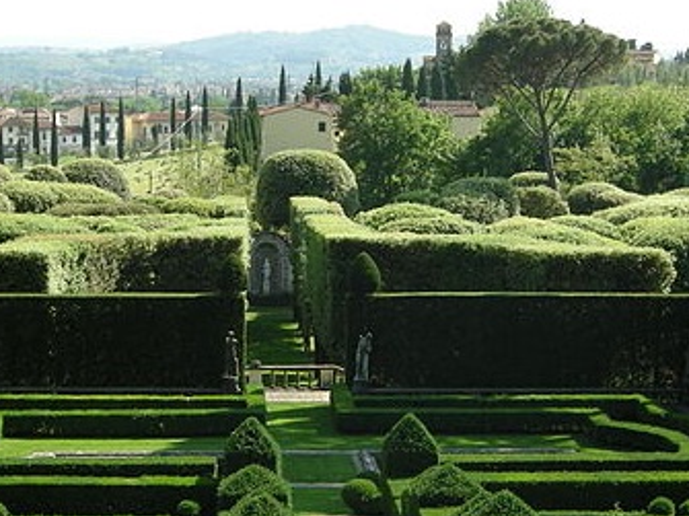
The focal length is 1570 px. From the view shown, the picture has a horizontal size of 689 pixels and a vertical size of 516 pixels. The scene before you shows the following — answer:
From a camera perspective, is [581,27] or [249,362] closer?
[249,362]

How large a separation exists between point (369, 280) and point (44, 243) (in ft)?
28.7

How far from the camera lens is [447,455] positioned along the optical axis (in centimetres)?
2647

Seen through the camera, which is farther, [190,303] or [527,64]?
[527,64]

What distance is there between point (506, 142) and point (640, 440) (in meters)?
51.3

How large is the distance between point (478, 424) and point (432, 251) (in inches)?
300

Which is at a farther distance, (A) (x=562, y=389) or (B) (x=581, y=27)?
(B) (x=581, y=27)

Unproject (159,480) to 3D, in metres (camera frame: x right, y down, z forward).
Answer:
(-2.72, 3.27, 22.95)

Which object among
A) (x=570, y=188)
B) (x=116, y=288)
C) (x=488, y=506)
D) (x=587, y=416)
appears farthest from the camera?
(x=570, y=188)

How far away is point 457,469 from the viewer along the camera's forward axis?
22372 millimetres

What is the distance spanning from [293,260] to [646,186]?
27.8m

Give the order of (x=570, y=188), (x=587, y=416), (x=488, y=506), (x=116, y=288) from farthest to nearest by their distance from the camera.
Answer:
(x=570, y=188) → (x=116, y=288) → (x=587, y=416) → (x=488, y=506)

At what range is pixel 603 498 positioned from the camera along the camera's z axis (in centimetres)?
2288

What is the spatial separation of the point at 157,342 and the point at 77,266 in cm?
463

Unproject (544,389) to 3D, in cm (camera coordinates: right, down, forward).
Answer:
(462, 304, 3600)

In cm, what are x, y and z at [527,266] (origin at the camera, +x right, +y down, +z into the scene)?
(446, 20, 3807)

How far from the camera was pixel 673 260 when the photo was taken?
3809cm

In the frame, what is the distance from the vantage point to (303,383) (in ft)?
126

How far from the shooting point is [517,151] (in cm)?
7877

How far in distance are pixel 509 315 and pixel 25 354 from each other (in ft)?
36.3

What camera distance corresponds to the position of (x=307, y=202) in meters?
55.0

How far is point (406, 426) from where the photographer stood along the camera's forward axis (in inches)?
1033

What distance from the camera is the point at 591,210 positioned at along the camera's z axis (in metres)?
61.3
